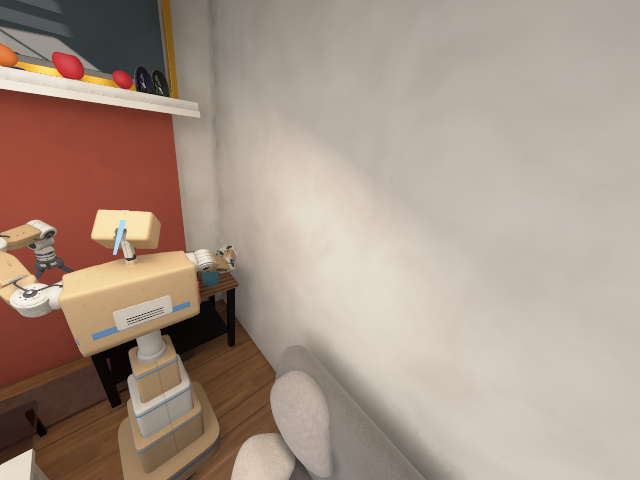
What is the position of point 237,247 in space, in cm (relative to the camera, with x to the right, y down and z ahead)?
(-81.0, 7.4, 225.4)

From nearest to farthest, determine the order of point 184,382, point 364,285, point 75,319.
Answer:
point 75,319
point 364,285
point 184,382

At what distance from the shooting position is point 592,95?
54.8 centimetres

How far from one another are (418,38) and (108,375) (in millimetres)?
2569

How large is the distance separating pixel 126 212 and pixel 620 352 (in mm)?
1621

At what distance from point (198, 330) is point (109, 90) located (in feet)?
6.30

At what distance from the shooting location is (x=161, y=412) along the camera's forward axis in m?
1.24

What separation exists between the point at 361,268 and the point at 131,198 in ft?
6.04

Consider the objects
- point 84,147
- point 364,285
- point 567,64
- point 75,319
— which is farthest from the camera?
point 84,147

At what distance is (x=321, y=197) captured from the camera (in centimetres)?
127.6

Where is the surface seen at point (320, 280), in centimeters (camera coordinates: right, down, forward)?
(0.3, 25.2, 142.6)

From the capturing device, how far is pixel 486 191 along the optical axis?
0.73 m

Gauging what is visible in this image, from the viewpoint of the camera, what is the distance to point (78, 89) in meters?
1.21

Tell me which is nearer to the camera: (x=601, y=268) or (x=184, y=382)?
(x=601, y=268)

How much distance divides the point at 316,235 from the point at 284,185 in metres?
0.41

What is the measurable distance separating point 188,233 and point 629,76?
271.5 cm

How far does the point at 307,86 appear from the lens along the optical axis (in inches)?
46.82

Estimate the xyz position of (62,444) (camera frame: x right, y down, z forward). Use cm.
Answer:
(-170.0, 135.0, 151.5)

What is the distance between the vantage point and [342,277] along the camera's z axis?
1.28m

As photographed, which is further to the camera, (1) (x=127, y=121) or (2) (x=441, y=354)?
(1) (x=127, y=121)

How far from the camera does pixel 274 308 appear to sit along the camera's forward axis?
6.378ft

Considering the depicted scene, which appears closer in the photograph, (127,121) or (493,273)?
(493,273)

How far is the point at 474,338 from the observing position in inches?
33.28
